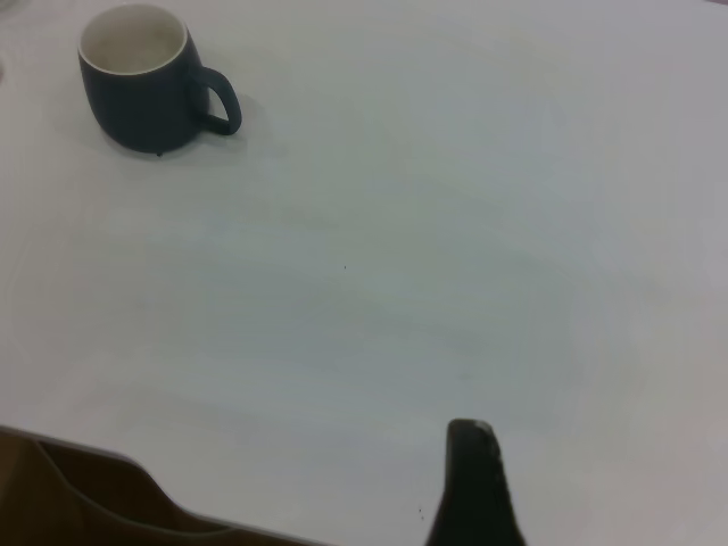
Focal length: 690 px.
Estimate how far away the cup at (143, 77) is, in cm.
52.6
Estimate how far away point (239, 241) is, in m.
0.541
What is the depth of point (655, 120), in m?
0.611
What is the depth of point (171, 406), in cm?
47.5
